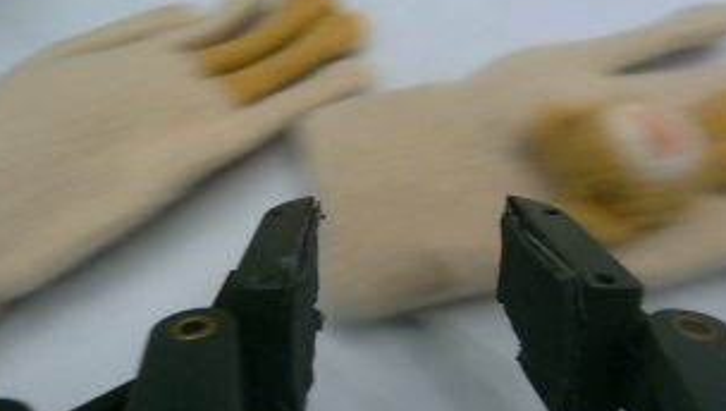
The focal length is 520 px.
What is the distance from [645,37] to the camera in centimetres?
17.5

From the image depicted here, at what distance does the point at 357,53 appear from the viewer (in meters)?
0.20

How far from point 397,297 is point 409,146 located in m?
0.04

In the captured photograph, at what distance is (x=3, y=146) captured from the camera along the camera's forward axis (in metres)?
0.15

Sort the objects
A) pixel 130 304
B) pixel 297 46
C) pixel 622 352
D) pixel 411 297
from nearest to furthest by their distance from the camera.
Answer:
pixel 622 352, pixel 411 297, pixel 130 304, pixel 297 46

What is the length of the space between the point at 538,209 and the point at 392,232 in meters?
0.04

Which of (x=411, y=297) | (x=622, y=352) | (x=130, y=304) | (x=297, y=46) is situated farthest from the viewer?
(x=297, y=46)

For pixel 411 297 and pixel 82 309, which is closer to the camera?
pixel 411 297

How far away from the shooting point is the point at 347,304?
12.8 centimetres

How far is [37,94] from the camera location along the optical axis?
0.16 meters

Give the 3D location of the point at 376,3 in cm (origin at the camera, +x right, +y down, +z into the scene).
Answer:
(0.6, -8.6, 22.2)

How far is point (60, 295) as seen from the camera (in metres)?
0.15

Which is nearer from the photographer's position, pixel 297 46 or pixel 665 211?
pixel 665 211

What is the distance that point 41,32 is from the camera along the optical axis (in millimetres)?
227

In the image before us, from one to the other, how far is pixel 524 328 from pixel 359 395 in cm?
5.6

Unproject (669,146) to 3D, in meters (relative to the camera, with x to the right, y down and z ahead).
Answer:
(0.075, -0.014, 0.126)

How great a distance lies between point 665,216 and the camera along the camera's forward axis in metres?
0.13

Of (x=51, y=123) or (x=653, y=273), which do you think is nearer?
(x=653, y=273)

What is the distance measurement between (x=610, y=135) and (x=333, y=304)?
81 mm

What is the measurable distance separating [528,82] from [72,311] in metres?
0.15

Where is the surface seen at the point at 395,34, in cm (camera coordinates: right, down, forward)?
(1.3, -6.9, 21.0)

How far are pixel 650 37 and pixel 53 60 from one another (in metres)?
0.20

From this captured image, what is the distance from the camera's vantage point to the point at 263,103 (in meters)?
0.17
